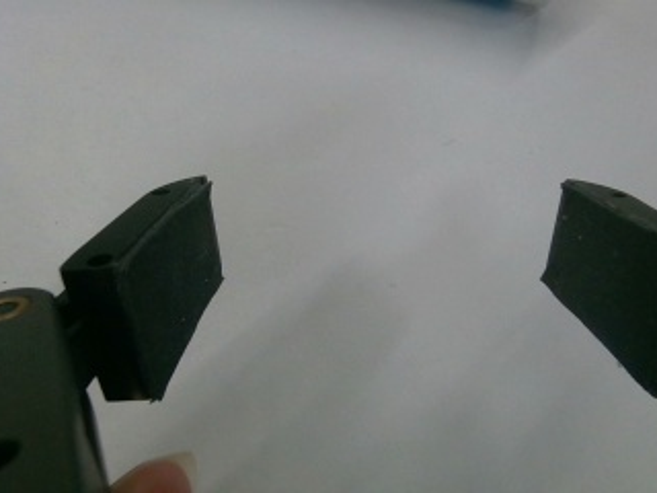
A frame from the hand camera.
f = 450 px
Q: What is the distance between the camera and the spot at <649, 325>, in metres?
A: About 0.072 metres.
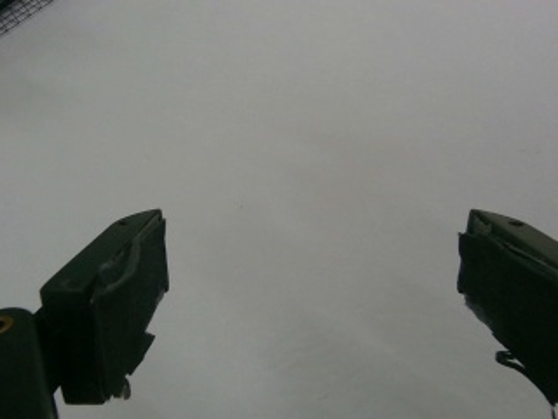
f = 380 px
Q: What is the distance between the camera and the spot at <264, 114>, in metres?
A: About 0.249 metres.
